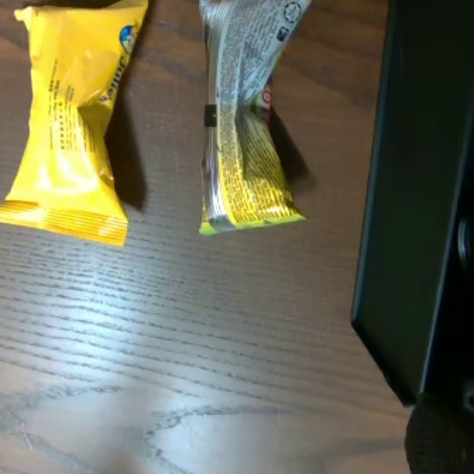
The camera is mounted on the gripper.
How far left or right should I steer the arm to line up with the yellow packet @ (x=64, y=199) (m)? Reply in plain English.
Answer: The horizontal offset in the image from the tool tip to the yellow packet @ (x=64, y=199) is 0.061 m to the left.
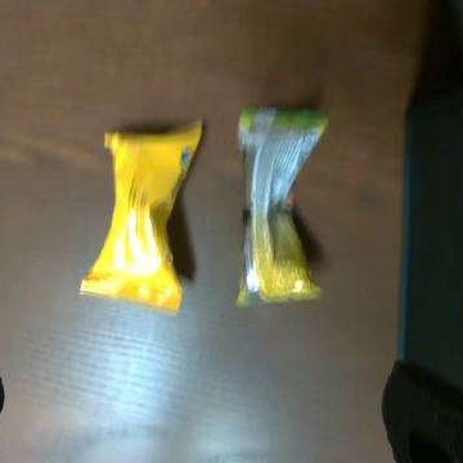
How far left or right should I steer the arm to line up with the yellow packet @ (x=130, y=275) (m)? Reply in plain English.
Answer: The horizontal offset in the image from the tool tip to the yellow packet @ (x=130, y=275) is 0.037 m to the left.
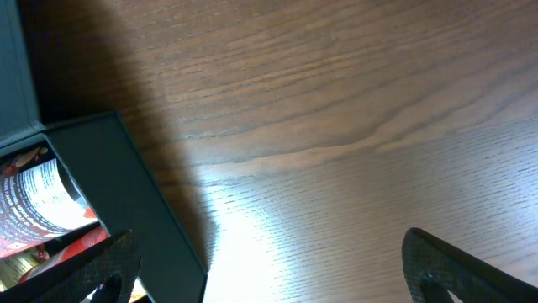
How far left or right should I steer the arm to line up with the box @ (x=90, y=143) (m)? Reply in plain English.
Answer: The horizontal offset in the image from the tool tip to the box @ (x=90, y=143) is 0.120 m to the left.
